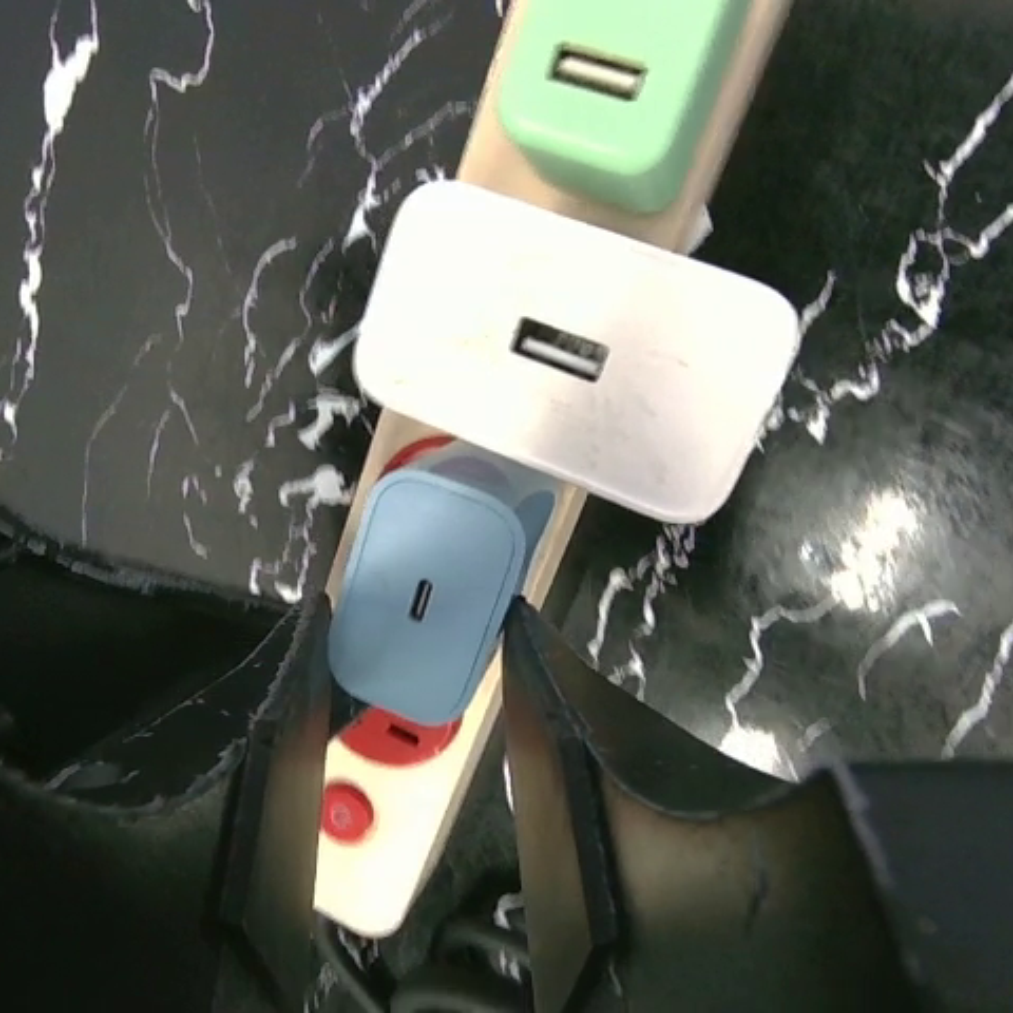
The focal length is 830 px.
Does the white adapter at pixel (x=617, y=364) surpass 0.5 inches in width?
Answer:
yes
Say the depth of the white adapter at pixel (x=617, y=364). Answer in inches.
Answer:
4.1 inches
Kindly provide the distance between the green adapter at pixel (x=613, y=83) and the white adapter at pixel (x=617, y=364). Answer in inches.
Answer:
1.5 inches
